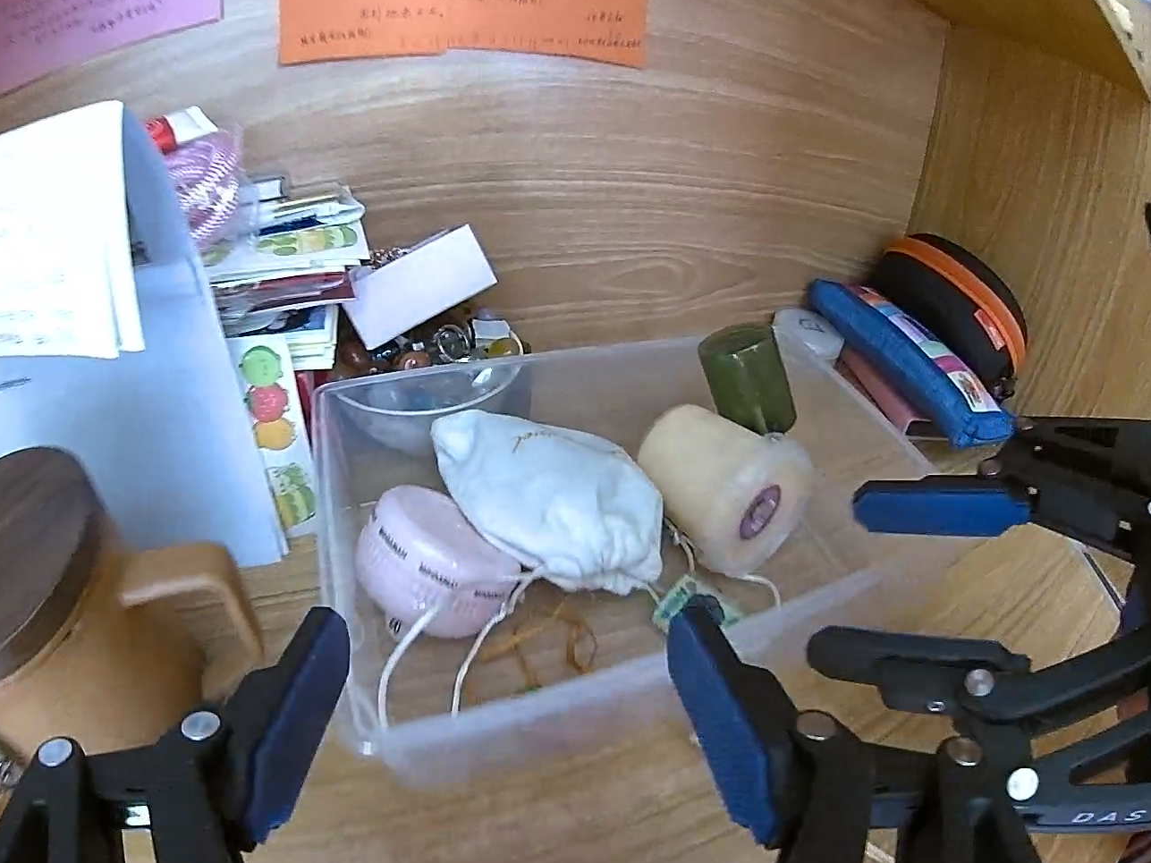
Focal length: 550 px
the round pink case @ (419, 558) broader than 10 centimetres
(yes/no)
no
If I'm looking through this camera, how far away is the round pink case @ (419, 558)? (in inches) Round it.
roughly 7 inches
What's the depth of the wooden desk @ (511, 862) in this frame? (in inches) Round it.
roughly 6 inches
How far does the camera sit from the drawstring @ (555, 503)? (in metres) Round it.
roughly 0.20 metres
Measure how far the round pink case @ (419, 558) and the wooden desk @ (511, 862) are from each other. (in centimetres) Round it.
roughly 11 centimetres
